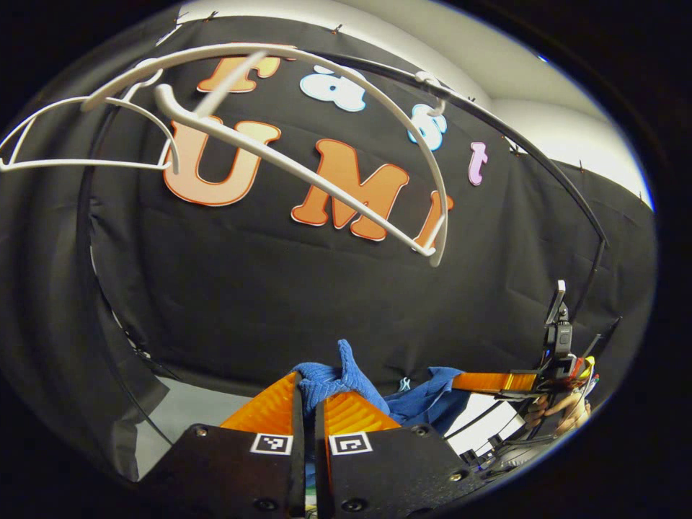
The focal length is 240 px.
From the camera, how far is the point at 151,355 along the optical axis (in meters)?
0.691

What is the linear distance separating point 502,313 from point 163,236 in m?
1.986

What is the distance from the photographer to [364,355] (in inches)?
43.64

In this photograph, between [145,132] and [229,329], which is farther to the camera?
[229,329]

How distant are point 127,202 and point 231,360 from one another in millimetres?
838

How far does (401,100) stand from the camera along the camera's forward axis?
639 millimetres

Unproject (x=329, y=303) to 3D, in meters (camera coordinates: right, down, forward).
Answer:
(-0.059, 0.188, 0.859)

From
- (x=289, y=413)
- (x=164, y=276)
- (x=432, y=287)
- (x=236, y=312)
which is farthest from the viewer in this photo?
(x=432, y=287)

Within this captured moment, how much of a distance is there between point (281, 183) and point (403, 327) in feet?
3.177

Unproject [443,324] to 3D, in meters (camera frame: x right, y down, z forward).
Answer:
(0.628, 0.456, 1.314)

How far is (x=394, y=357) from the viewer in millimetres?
1241

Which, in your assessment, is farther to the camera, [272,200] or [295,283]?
[295,283]

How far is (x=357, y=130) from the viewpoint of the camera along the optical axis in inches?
24.30

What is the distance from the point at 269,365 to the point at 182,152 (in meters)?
1.009

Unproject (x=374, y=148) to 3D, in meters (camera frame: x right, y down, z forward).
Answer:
(0.104, -0.406, 0.665)

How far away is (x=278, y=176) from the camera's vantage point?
57.1 cm

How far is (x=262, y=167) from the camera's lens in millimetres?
542

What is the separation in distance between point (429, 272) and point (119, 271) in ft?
4.149

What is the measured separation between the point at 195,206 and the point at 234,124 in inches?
11.06

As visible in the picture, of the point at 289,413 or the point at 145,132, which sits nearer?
the point at 289,413

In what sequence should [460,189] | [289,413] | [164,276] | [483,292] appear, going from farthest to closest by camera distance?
1. [483,292]
2. [460,189]
3. [164,276]
4. [289,413]

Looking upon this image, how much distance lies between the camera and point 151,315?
0.639 metres

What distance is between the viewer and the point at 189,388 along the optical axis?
0.813 m
